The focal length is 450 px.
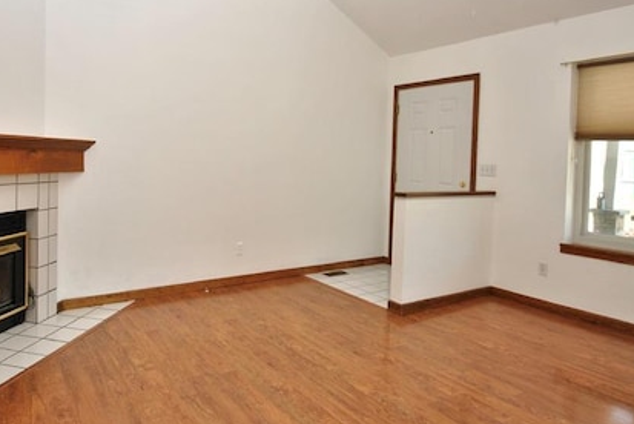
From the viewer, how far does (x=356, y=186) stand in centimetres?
512

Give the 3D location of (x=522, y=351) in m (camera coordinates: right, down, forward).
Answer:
(1.30, 0.88, 3.25)

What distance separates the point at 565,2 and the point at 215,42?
2.79 metres

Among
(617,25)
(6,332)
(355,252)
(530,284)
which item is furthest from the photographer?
(355,252)

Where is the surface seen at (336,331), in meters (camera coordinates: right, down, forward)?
(0.11, 0.83, 3.35)

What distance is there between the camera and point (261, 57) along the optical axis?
4.16 metres

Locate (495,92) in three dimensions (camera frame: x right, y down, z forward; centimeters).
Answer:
(161, -112, 435)

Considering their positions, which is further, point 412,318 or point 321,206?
point 321,206

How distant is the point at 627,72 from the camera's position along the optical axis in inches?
144

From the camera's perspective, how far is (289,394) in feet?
8.02

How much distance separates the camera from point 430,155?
498 centimetres

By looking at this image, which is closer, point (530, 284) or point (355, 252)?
point (530, 284)

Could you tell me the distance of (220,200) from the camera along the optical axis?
4054 mm

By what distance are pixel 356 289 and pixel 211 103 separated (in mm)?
2161

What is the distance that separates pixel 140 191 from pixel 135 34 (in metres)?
1.26

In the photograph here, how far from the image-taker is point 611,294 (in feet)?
12.4

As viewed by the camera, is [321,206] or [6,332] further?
[321,206]

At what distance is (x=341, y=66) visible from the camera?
4.82m

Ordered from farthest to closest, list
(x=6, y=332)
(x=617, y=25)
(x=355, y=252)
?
(x=355, y=252) → (x=617, y=25) → (x=6, y=332)

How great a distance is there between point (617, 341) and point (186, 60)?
3.82m

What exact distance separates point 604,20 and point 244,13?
285 centimetres

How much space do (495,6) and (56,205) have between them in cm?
387

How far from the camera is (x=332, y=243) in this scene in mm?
4996
